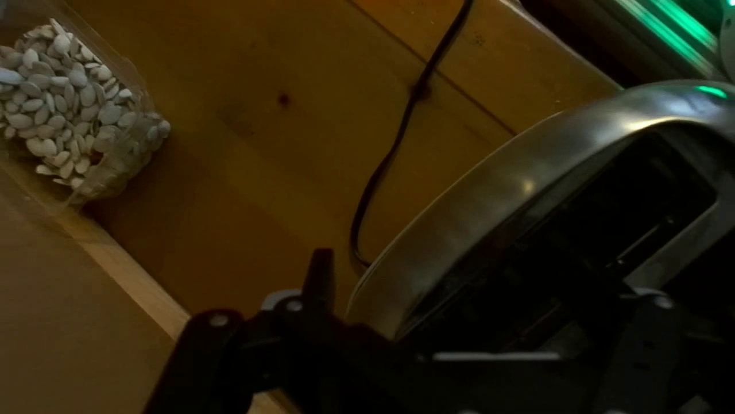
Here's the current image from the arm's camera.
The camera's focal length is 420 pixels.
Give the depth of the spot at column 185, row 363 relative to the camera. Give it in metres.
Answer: approximately 0.092 metres
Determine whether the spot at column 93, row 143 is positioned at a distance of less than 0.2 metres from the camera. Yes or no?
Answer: no
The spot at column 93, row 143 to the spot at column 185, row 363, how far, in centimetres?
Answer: approximately 35.2 centimetres
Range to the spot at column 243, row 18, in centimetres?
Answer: approximately 38.7 centimetres
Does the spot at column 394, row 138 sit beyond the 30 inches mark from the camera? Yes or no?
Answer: no
